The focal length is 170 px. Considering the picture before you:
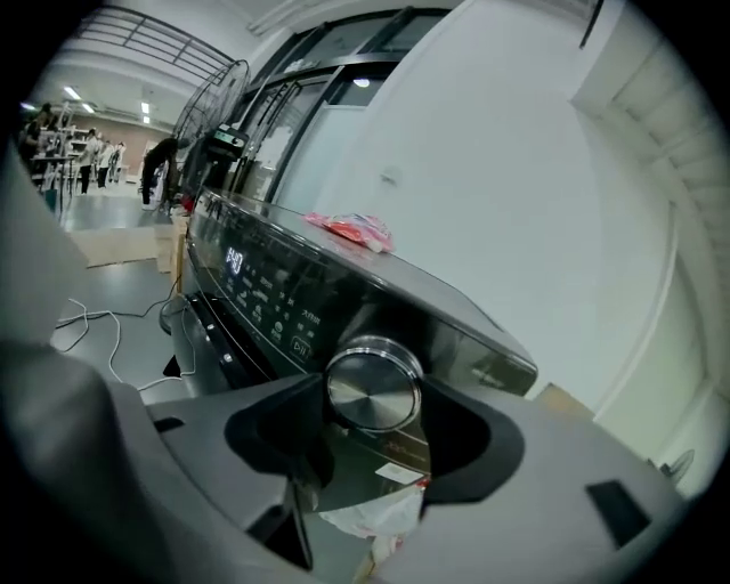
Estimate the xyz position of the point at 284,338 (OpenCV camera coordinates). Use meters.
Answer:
(-0.062, 0.035, 0.119)

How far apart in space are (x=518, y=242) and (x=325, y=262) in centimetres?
89.8

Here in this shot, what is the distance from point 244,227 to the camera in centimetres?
12.7

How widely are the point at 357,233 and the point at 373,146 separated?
84.9 cm

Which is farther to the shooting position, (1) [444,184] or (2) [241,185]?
(2) [241,185]

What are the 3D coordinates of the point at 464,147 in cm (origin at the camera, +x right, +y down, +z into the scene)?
(47.9, -71.2, 64.0)

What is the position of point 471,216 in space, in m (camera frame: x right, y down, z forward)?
(0.476, -0.346, 0.687)

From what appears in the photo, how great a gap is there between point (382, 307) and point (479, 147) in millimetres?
1031

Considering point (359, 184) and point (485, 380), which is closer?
point (485, 380)

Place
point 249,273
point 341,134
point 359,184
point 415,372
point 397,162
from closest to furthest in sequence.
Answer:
point 415,372 → point 249,273 → point 397,162 → point 359,184 → point 341,134

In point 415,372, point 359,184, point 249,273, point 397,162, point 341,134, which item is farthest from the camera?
point 341,134

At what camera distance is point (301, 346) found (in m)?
0.121

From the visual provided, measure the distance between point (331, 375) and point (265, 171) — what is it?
230.0cm

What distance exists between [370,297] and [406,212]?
81.6 cm

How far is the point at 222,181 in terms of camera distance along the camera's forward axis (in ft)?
5.768

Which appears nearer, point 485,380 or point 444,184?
point 485,380

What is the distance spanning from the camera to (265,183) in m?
1.550

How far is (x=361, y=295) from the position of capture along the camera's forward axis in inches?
4.16

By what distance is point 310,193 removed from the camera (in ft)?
4.488

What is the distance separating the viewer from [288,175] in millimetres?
1452

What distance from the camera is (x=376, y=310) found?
0.339ft

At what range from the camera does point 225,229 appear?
5.32 inches

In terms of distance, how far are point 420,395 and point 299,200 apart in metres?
1.744
